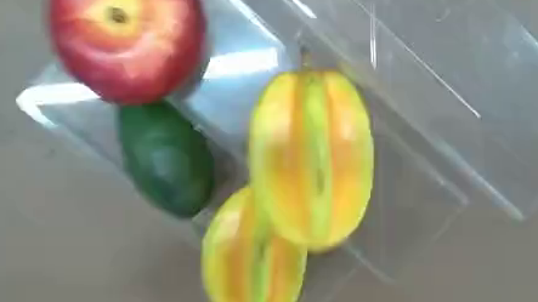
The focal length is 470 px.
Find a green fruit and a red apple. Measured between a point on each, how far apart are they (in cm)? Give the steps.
Green fruit: at (168, 154), depth ~ 30.7 cm
Red apple: at (126, 23), depth ~ 22.0 cm
Offset across the image ~ 5.8 cm
Depth offset = 30.7 - 22.0 = 8.7 cm
Straight-line distance = sqrt(offset across the image**2 + depth offset**2) = sqrt(5.8**2 + 8.7**2) = 10.5 cm
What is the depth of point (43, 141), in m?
0.38
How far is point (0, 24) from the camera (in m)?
0.36
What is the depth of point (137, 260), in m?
0.40
